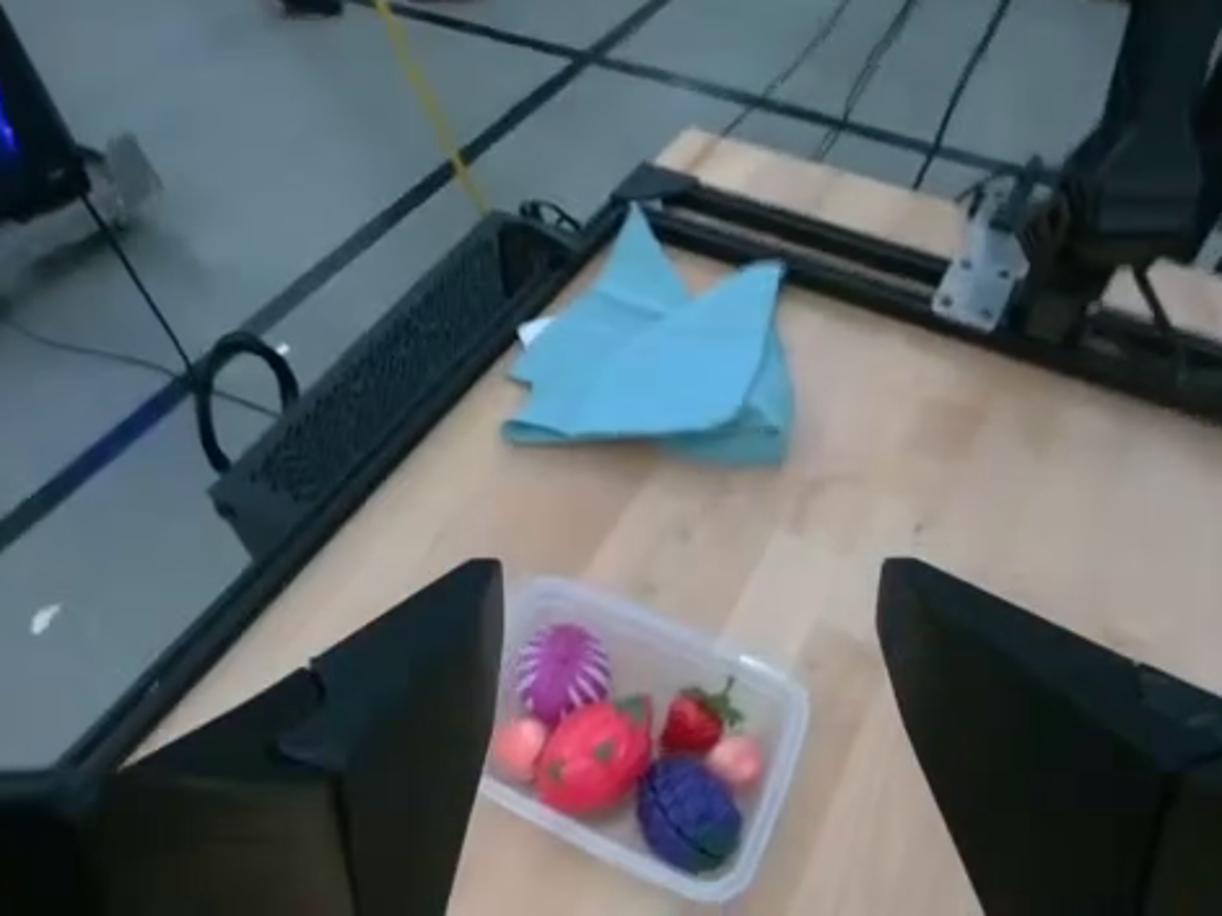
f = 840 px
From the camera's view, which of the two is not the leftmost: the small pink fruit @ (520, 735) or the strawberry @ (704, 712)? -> the strawberry
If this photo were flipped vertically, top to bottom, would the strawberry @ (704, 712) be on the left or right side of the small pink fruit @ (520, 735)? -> right
